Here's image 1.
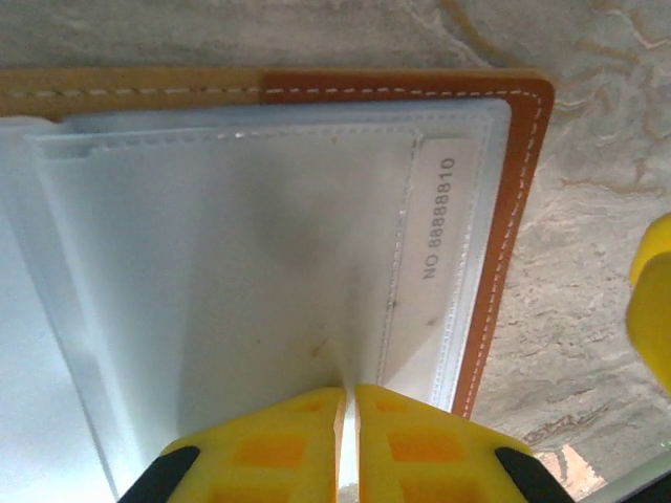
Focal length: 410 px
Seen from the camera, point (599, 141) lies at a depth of 10.3 centimetres.
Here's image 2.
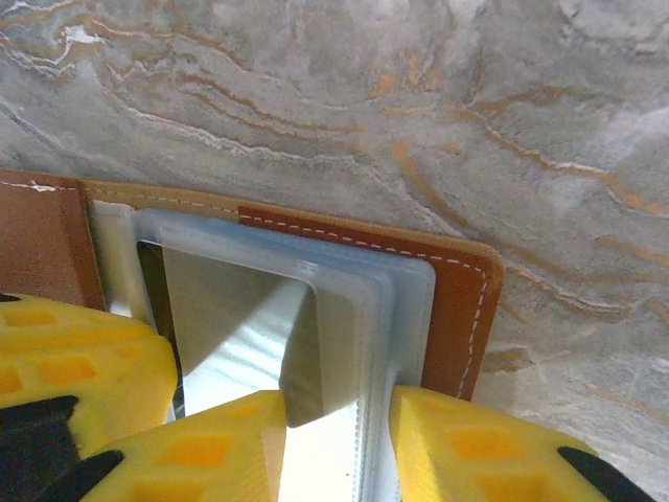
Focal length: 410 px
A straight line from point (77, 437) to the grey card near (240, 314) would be 3.7 centimetres long.
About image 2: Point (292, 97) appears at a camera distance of 8.1 centimetres.
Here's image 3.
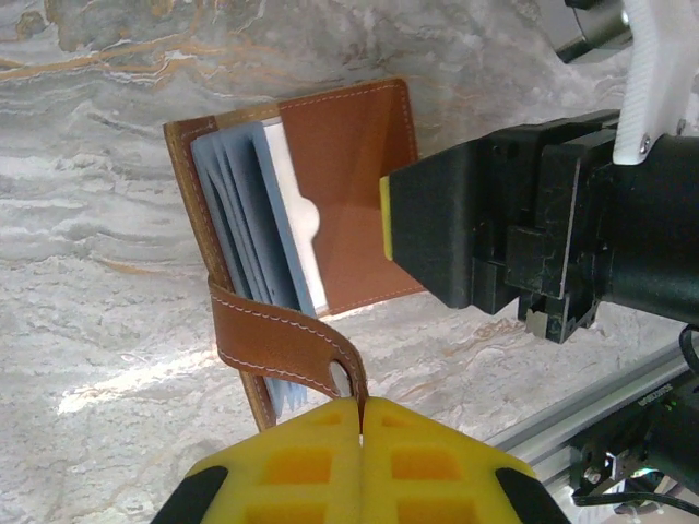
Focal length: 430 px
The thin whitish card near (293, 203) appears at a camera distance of 19.4 centimetres.
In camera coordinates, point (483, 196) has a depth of 14.1 centimetres.
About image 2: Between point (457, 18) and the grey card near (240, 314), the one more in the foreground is point (457, 18).
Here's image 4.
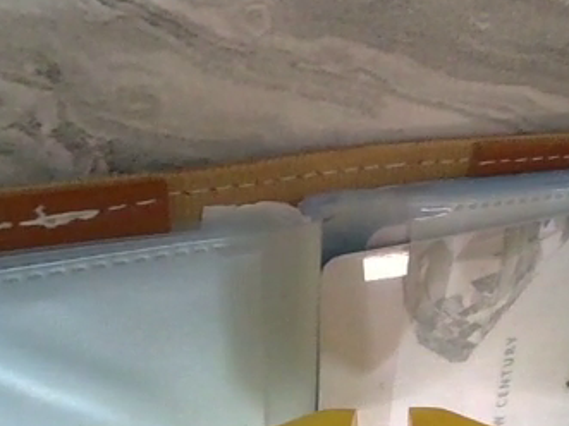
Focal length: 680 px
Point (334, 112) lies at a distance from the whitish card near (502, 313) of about 4.6 centimetres.
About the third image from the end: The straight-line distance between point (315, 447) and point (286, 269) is 4.6 centimetres.
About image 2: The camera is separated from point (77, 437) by 7.4 centimetres.
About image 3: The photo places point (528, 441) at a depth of 32.4 centimetres.
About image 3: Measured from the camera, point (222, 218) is 18.4 centimetres away.
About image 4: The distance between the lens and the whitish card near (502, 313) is 10.8 centimetres.
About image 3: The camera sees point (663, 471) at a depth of 36.6 centimetres.
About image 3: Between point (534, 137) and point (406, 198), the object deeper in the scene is point (406, 198).
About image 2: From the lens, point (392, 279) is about 7.8 centimetres away.
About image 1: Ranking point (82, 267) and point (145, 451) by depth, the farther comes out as point (145, 451).
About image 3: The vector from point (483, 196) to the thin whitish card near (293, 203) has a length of 8.8 centimetres.
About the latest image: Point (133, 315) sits 8.4 centimetres from the camera.
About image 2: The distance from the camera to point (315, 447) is 9.6 centimetres.
